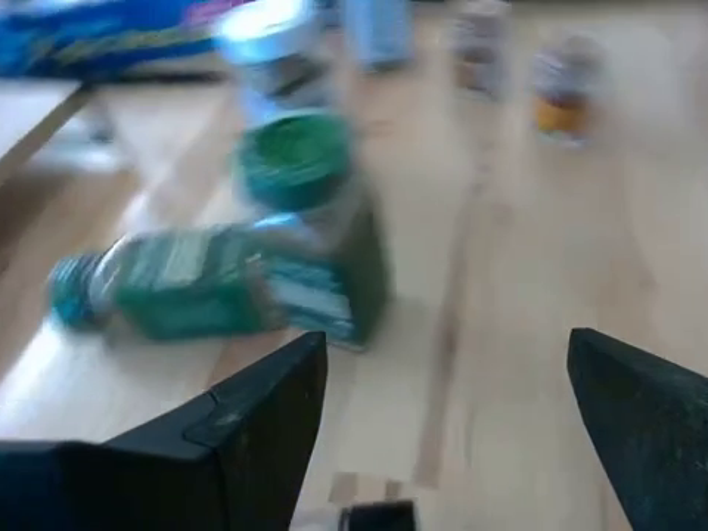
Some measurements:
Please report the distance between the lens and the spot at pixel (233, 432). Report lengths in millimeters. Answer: It's roughly 64 mm from the lens.
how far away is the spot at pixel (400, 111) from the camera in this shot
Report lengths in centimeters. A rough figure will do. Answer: Around 36 cm.
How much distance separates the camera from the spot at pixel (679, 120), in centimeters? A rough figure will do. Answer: The depth is 30 cm.
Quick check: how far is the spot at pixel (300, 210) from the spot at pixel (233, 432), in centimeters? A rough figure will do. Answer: It's about 11 cm.
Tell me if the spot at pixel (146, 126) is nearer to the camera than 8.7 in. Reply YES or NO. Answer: NO
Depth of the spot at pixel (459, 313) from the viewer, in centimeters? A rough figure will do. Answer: It's about 24 cm away.
